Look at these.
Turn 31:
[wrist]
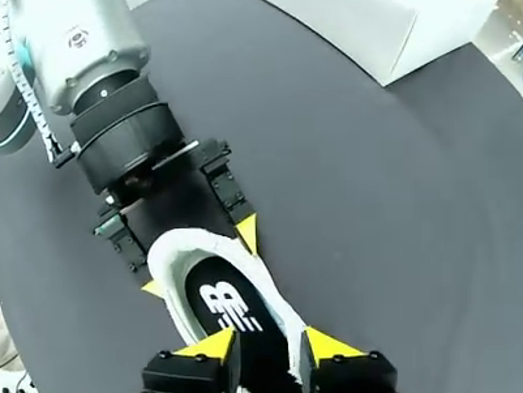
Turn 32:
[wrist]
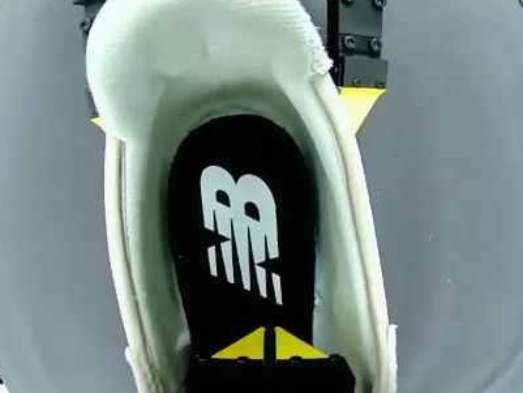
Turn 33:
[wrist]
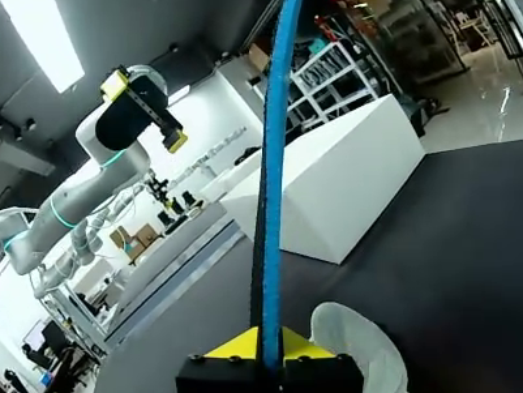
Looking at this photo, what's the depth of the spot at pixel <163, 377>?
Roughly 407 millimeters.
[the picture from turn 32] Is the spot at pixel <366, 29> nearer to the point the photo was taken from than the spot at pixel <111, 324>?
Yes.
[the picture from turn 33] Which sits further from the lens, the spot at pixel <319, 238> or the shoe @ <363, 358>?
The spot at pixel <319, 238>.
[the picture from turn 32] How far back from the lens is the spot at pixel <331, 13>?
Roughly 94 millimeters.
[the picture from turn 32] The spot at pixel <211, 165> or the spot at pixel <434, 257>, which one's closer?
The spot at pixel <211, 165>.
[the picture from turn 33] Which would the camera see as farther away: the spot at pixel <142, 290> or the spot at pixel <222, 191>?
The spot at pixel <222, 191>.
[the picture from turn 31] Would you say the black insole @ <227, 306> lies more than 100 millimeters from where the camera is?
Yes.
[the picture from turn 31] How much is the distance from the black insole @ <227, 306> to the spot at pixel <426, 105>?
Roughly 350 millimeters.
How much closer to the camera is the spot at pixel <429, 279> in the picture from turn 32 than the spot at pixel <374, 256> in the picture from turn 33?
199 millimeters.
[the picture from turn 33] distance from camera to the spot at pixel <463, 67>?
Roughly 3692 millimeters.
